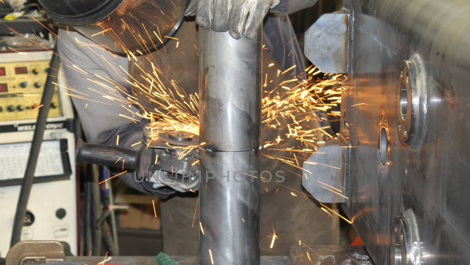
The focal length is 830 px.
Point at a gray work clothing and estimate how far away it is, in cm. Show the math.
Position in the image: (186, 73)
Opposite edges: (60, 29), (334, 243)
Size in the image = sqrt((334 - 60)^2 + (243 - 29)^2) = 348 px
Real size ≈ 82.6 cm
Depth = focal length * real size / size in the image = 830 * 82.6 / 348 = 197.0 cm
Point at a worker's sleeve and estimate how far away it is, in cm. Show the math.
Position in the image: (103, 99)
Opposite edges: (70, 30), (150, 193)
Size in the image = sqrt((150 - 70)^2 + (193 - 30)^2) = 182 px
Real size ≈ 42.2 cm
Depth = focal length * real size / size in the image = 830 * 42.2 / 182 = 192.5 cm
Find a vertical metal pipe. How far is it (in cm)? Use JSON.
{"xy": [230, 157], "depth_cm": 144.4}
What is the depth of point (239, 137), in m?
1.44
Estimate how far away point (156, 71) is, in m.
1.88
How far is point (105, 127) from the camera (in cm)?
197.3
